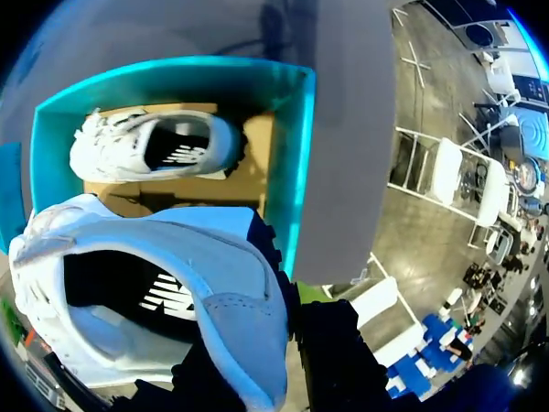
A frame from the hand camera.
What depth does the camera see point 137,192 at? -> About 25.8 centimetres from the camera.
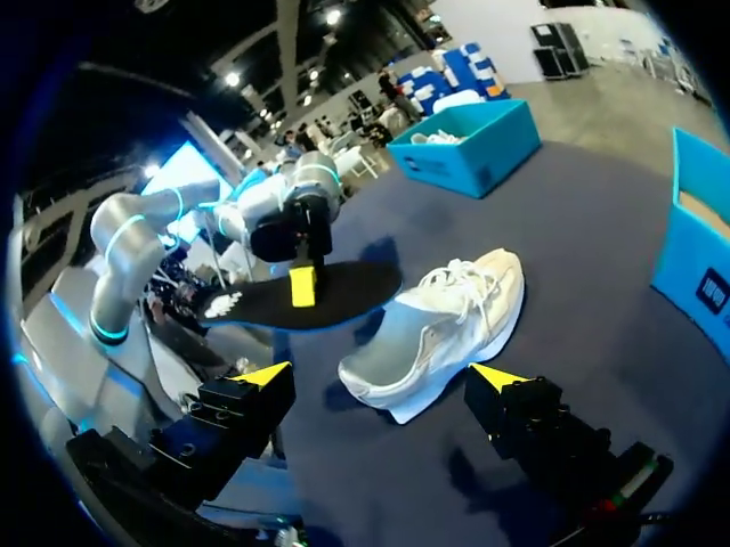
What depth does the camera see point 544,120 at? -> About 187.2 centimetres from the camera.
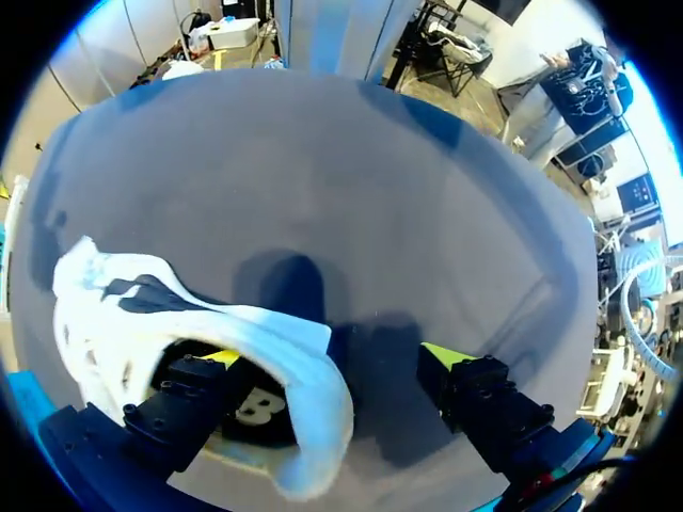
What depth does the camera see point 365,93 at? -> About 22.3 centimetres from the camera.
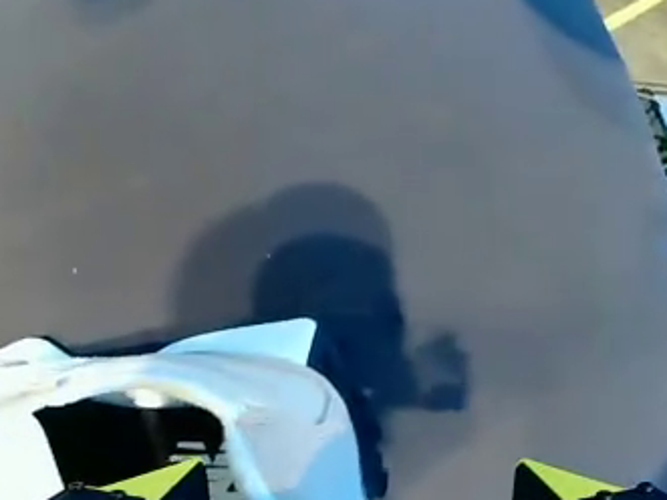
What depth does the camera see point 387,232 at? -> About 20.7 centimetres from the camera.
